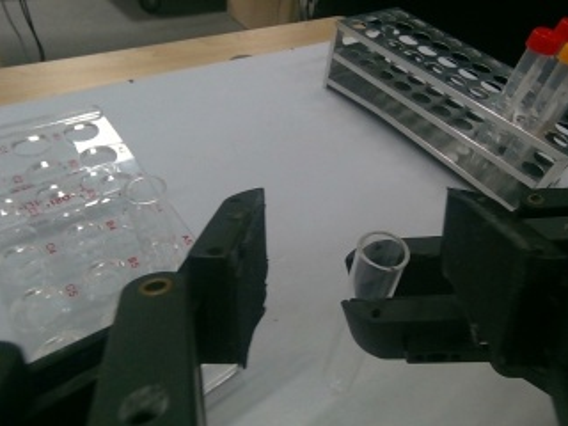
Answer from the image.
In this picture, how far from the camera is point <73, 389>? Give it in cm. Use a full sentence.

Looking through the camera, point <73, 389> is about 6.4 cm away.

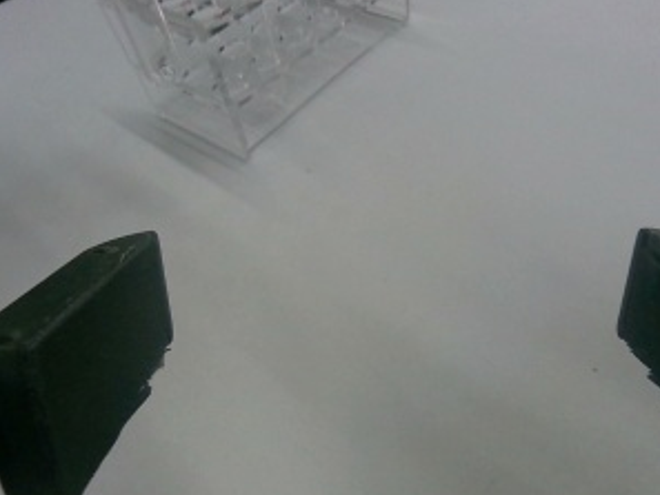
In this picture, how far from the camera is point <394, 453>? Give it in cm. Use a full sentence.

Looking through the camera, point <394, 453> is about 15.9 cm away.

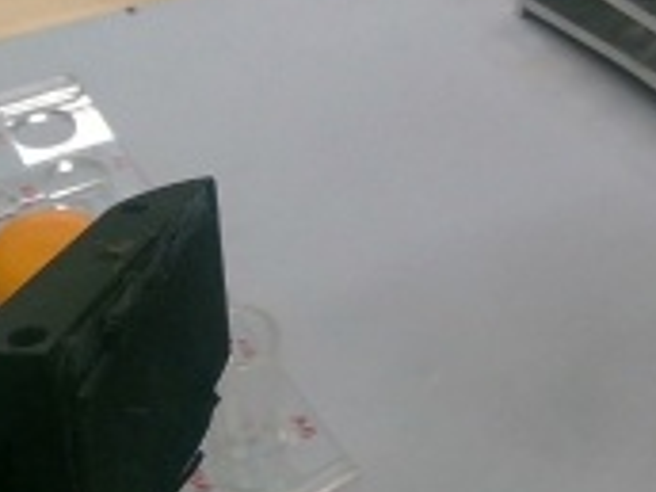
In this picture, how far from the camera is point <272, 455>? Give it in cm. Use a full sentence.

Looking through the camera, point <272, 455> is about 17.7 cm away.

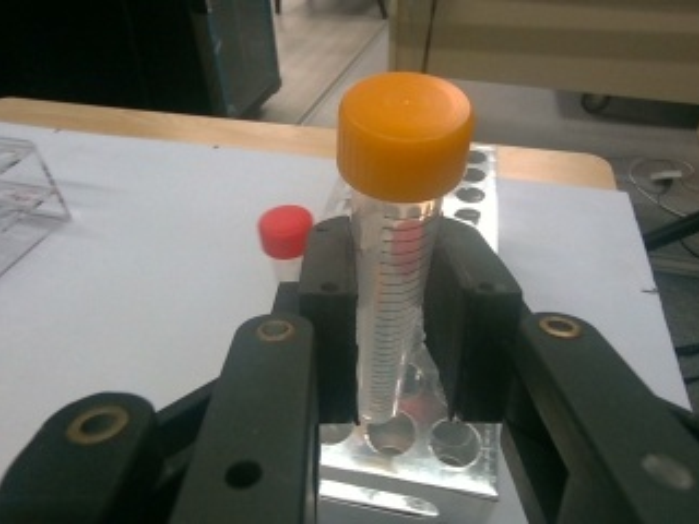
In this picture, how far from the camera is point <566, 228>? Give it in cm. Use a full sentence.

Looking through the camera, point <566, 228> is about 38.4 cm away.

